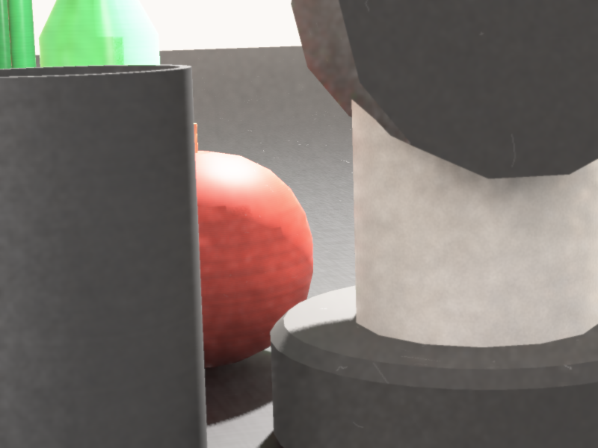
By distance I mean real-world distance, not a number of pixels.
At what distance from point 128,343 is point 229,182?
115 mm

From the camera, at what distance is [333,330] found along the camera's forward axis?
0.35 meters

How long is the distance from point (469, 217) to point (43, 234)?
4.19 inches

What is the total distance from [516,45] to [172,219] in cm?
9.5

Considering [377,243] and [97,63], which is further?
[97,63]

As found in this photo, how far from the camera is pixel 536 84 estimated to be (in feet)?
0.99

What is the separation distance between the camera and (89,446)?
1.021 ft

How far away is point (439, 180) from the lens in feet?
1.05

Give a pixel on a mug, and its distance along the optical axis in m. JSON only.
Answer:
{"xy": [99, 259], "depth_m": 0.305}

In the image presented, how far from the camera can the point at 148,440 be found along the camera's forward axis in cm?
31.8

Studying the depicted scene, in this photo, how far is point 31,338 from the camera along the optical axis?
12.06 inches

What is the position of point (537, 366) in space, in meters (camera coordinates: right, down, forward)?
(0.058, 0.035, 0.306)

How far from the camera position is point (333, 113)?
157.1cm

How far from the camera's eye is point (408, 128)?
0.979 feet

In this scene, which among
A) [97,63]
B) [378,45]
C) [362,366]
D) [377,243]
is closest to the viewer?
[378,45]

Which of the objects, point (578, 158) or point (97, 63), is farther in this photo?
point (97, 63)

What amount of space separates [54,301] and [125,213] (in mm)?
27

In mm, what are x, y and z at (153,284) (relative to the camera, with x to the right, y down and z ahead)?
(-36, 15, 314)
